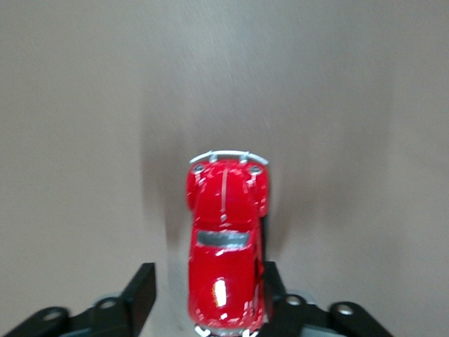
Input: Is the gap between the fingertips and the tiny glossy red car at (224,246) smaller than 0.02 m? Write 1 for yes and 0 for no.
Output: 0
